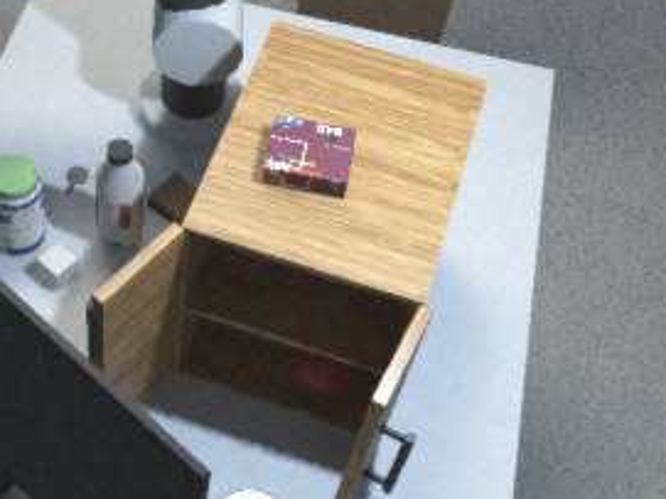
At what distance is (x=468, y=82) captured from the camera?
1.276 meters

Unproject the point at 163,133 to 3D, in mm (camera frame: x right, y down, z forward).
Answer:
(-220, -150, 1508)

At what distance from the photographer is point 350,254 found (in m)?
1.124

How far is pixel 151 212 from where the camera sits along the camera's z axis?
1467 mm

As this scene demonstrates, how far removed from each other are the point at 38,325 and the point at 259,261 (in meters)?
0.506

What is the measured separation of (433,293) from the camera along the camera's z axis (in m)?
1.461

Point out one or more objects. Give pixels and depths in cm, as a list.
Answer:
- bottle (119,197): 133.4 cm
- box (310,156): 115.1 cm

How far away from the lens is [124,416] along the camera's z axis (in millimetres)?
765

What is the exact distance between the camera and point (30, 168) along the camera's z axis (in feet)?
4.338

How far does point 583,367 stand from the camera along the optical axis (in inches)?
92.28

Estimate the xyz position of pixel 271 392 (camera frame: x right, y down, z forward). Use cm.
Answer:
(-7.1, 16.2, 133.8)

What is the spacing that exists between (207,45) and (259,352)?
1.207ft

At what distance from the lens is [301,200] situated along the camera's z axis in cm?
115.2
